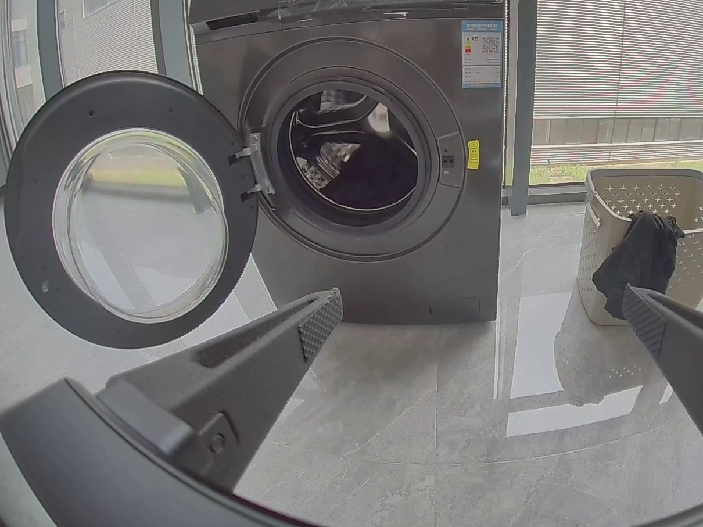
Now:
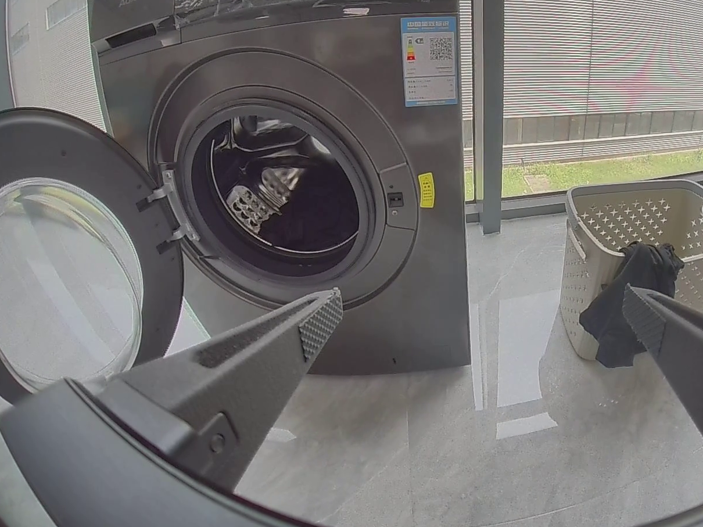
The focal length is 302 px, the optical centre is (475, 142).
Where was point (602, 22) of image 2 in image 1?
[633, 25]
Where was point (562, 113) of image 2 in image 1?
[588, 108]
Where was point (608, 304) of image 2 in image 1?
[617, 262]
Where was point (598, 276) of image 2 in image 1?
[609, 240]
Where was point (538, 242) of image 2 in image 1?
[560, 225]
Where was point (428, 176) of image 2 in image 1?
[475, 143]
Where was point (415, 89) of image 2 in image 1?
[470, 74]
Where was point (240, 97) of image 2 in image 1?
[328, 75]
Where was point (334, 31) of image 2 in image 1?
[409, 27]
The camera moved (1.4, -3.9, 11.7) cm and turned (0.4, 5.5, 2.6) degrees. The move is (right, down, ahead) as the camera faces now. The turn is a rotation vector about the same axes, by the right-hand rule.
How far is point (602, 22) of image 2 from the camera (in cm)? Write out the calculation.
In image 1: (633, 25)
Lens distortion: too large to triangulate
Estimated depth ≈ 103.6 cm
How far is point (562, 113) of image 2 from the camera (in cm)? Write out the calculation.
In image 1: (588, 108)
Lens distortion: small
Corrected for the turn = (588, 108) rotated by (-0.4, -5.5, -2.6) degrees = (554, 107)
Disparity in x = 554 - 562 = -8 px, too small to triangulate
Estimated depth ≈ 114.1 cm
